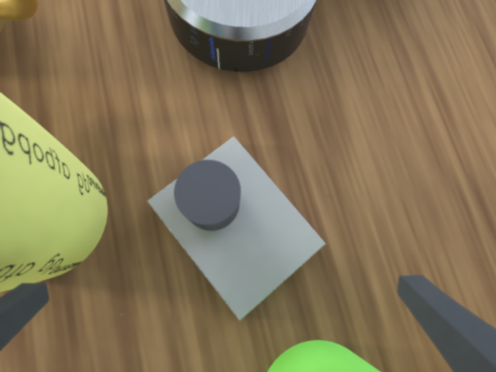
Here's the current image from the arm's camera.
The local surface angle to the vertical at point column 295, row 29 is 0 deg.
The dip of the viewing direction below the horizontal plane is 76 deg.
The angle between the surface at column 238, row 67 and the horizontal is 90 deg.
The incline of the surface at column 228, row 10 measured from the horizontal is 0 deg.
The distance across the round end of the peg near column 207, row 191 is 2.7 centimeters.
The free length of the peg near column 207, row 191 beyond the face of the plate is 2.6 centimeters.
